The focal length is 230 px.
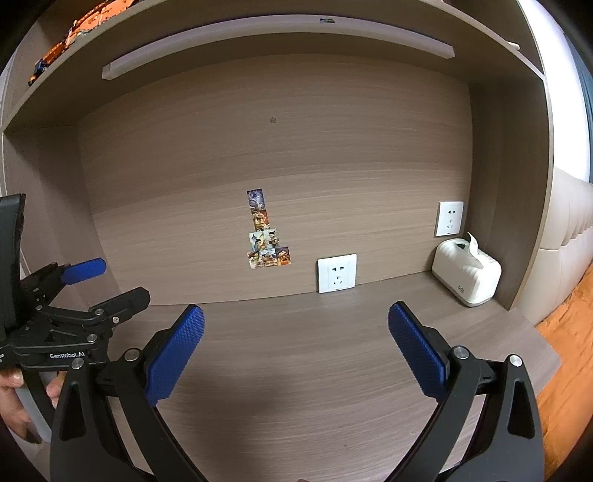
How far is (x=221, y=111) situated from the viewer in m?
0.33

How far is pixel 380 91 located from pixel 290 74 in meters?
0.17

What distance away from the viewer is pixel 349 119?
1.166 feet

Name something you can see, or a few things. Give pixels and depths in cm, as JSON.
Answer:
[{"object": "stickers", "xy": [265, 231], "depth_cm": 43.3}, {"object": "table", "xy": [296, 371], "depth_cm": 32.0}, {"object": "tissue box", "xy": [467, 275], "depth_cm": 36.8}, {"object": "socket", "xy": [336, 273], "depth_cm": 47.7}]

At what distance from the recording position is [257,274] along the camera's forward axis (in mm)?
471

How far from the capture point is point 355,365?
0.32m

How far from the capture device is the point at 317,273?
1.580ft

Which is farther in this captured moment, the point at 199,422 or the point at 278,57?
the point at 278,57

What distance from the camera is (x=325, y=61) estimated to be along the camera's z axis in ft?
1.00

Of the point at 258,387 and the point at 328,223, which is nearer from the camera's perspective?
the point at 258,387

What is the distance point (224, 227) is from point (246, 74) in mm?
290

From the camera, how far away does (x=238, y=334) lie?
402 millimetres

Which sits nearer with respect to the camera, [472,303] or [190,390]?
[190,390]

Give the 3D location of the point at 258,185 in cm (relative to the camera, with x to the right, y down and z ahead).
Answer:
(-6.5, -10.4, 39.4)

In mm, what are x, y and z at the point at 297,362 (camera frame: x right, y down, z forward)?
(4, 192, 336)

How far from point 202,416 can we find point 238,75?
21.50 inches

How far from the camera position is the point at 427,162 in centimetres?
39.7

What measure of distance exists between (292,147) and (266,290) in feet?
0.99
